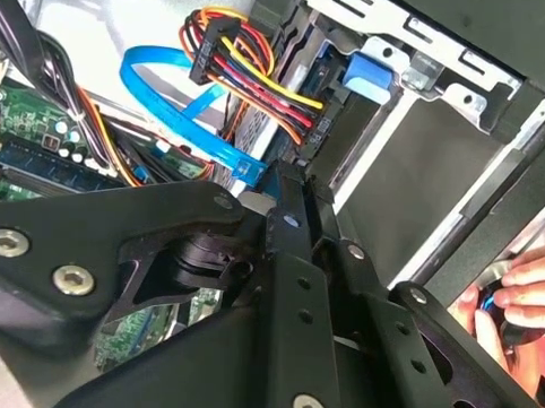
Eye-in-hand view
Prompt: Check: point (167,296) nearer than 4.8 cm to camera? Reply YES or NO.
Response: NO

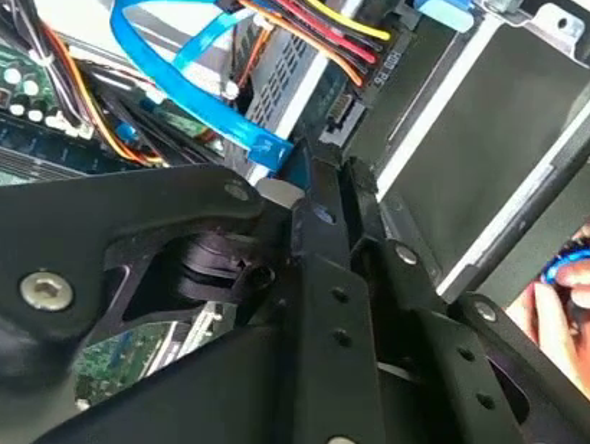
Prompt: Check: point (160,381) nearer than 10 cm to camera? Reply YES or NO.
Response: YES

